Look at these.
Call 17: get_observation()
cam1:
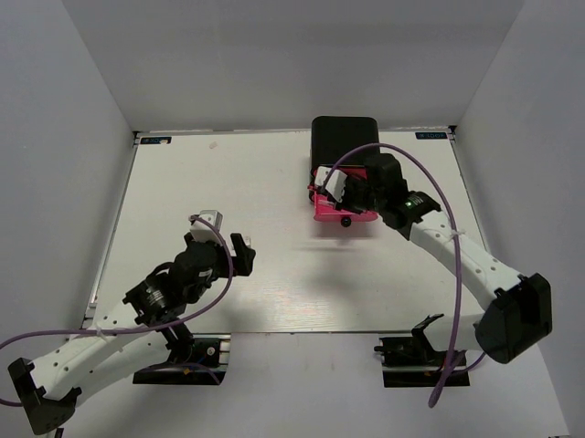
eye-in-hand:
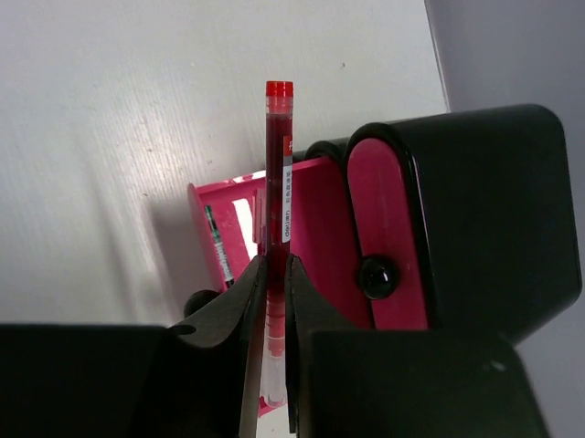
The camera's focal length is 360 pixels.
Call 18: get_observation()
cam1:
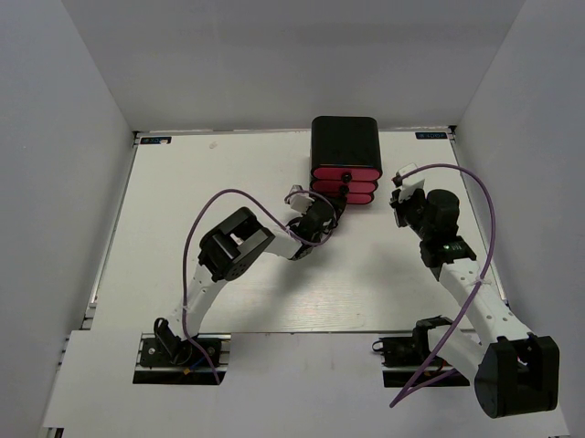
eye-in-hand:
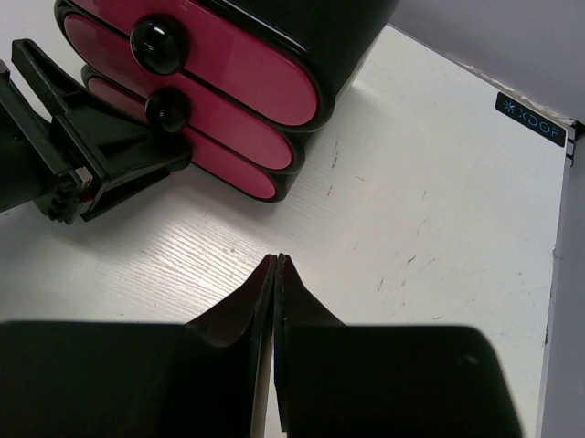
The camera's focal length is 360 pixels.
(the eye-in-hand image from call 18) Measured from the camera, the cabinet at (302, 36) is 17.6cm away.
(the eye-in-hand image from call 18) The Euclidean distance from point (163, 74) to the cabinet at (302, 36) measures 8.1cm.
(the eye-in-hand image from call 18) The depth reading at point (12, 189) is 21.2cm.
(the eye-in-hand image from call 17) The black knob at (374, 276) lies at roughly 23.0cm from the camera.
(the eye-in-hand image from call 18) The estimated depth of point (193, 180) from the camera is 33.1cm.
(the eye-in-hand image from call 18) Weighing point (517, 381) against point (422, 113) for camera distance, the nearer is point (517, 381).
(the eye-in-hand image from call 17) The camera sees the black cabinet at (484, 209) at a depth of 24.5cm.
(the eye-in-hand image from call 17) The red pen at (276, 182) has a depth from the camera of 12.9cm.
